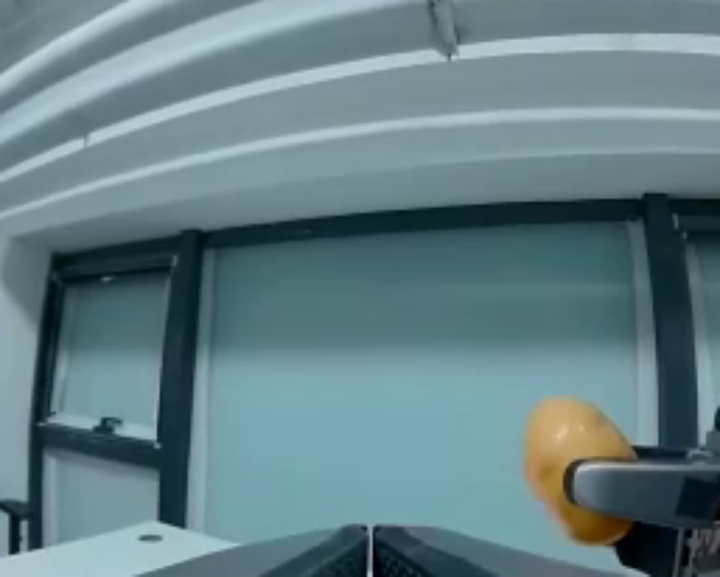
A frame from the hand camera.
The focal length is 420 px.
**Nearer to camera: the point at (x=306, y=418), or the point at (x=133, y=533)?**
The point at (x=133, y=533) is closest.

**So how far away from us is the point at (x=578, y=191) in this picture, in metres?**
Maybe 1.24m.

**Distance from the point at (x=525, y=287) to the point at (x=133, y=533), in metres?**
Just about 1.40m.

